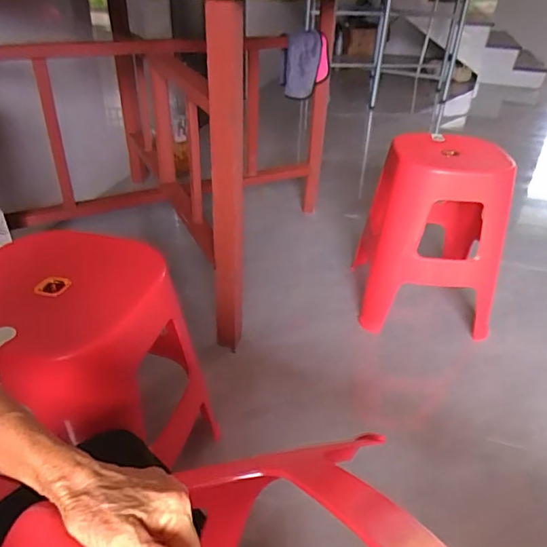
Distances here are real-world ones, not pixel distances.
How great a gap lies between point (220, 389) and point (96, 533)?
0.813 m

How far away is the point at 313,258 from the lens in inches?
65.04

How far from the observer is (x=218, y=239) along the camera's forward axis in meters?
1.133

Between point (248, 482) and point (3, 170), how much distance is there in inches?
53.11

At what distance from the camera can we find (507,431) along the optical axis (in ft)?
3.390

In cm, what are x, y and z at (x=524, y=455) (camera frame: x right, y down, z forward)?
(52.7, 38.1, 98.9)

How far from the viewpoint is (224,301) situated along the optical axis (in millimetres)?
1186

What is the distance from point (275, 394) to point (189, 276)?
0.756m

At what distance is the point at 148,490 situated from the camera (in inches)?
12.55

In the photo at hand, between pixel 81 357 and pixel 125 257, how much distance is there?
0.211m

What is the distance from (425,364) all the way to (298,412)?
1.261 feet

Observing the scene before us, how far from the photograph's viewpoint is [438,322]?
134.9 cm

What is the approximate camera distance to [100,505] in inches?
11.76

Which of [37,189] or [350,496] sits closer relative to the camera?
[350,496]

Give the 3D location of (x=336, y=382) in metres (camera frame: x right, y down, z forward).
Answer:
(0.154, 0.265, 1.145)

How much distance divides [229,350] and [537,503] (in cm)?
74.0

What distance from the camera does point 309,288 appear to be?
1.477m

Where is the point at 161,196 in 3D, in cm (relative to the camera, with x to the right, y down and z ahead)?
(-35.4, -24.3, 148.7)

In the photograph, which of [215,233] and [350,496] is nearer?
[350,496]

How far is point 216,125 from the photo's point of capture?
3.237 ft

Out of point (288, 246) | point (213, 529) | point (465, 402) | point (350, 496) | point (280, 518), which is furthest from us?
point (288, 246)

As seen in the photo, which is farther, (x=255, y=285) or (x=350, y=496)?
(x=255, y=285)

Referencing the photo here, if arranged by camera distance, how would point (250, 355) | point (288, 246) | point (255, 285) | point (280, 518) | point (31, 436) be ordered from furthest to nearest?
point (288, 246) > point (255, 285) > point (250, 355) > point (280, 518) > point (31, 436)
